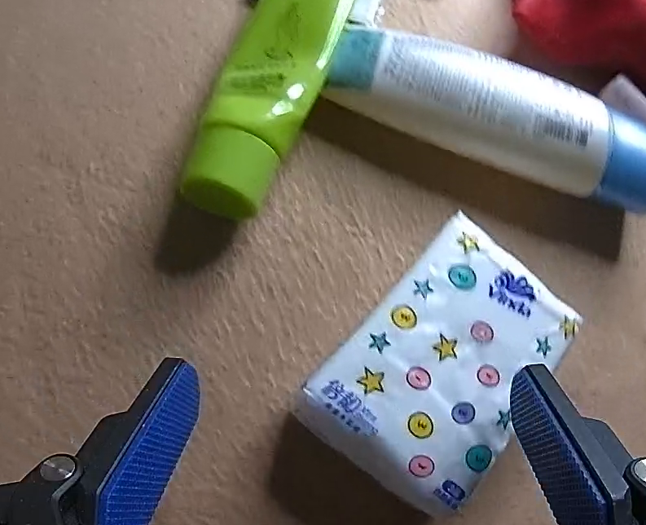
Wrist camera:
farther from viewpoint the surface at (77,55) vs the surface at (481,390) = the surface at (77,55)
lens-to-surface at (153,202) distance = 165 mm
the surface at (106,408) depth value = 142 mm
distance between the surface at (106,408) and the surface at (6,208) = 83 mm
the surface at (77,226) distance from viewpoint = 160 mm
range to the surface at (6,359) = 142 mm
